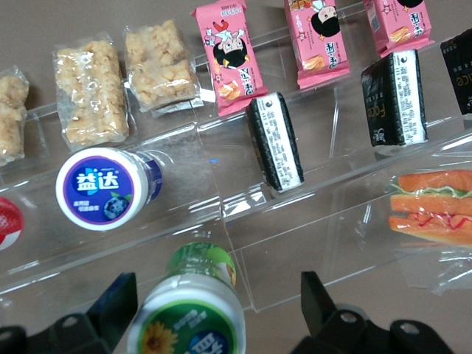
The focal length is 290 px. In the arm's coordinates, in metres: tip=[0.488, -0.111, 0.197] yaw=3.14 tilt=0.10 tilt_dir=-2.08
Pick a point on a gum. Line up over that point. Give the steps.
Gum: at (192, 310)
Where the gripper would land: (221, 275)
Gap right in the image: about -0.012 m
Gap up in the image: about -0.005 m
Image right, in the arm's axes = (cos(yaw), sin(yaw)) = (cos(3.14), sin(3.14)) = (-1.000, 0.002)
Image up, in the arm's axes = (-sin(yaw), cos(yaw)) = (-0.002, -1.000)
Move = gap right * image right + gap up * image up = -0.012 * (-1.000, 0.002) + (-0.005) * (-0.002, -1.000) = (0.012, 0.005) m
Goal = tip + move = (0.488, -0.111) + (0.012, 0.005) = (0.500, -0.106) m
Length of the move = sqrt(0.012^2 + 0.005^2) = 0.013 m
Lined up to begin with (within 0.02 m)? 0.013 < 0.02, so yes
